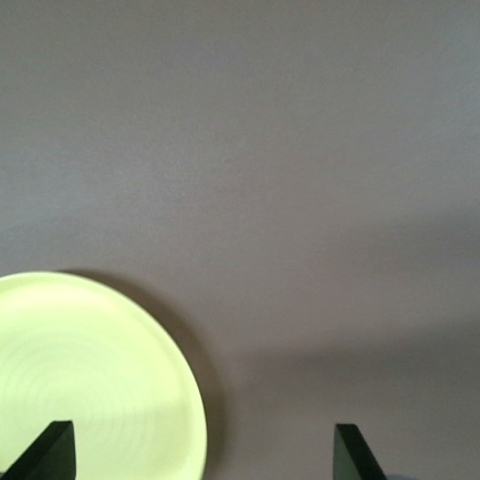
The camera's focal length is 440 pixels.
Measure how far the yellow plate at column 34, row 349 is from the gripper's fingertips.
153 millimetres.

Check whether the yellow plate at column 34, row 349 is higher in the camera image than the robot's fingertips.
Yes.

